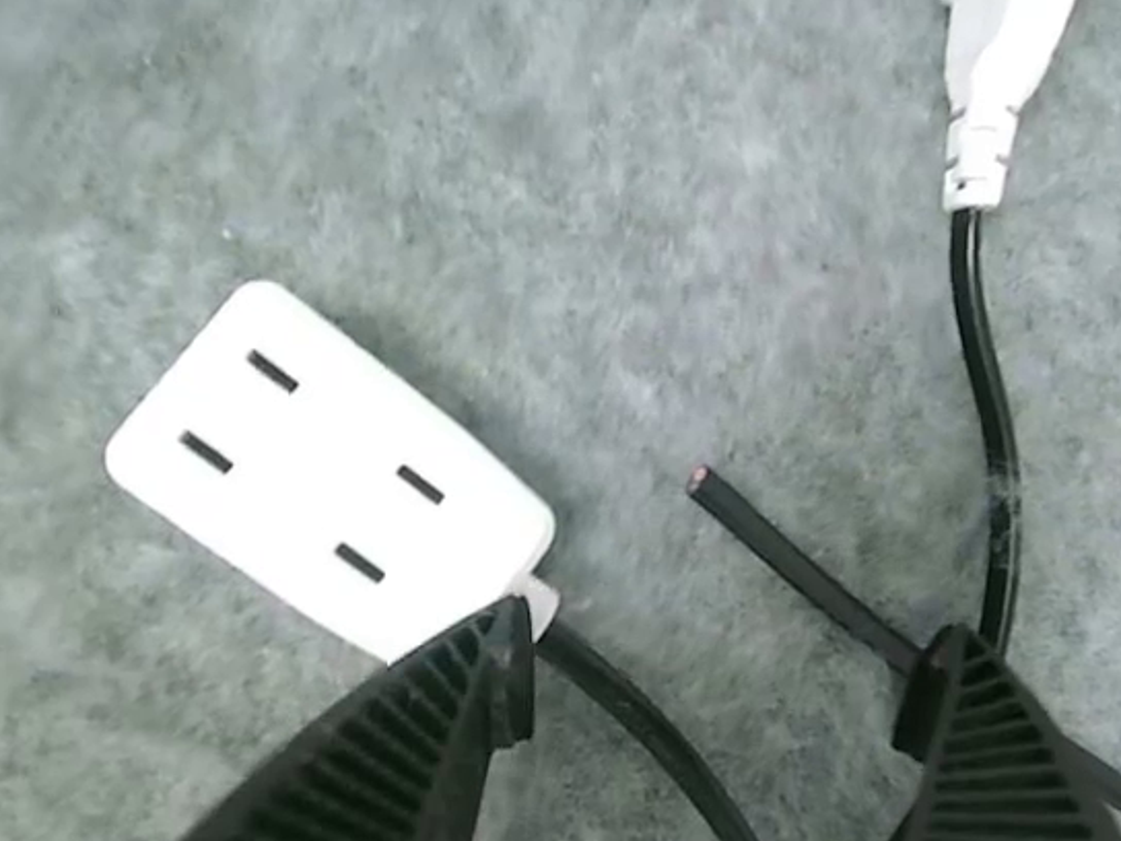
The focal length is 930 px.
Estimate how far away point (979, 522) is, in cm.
15.4
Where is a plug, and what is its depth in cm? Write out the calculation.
Position in the image: (277, 444)
Edge pixels: (174, 365), (487, 605)
Apparent size = √((487 − 174)² + (605 − 365)²) = 394 px
Actual size ≈ 4.7 cm
Depth = focal length × actual size ÷ apparent size = 930 × 4.7 ÷ 394 = 11.1 cm
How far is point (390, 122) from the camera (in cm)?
13.2
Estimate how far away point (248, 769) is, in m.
0.128
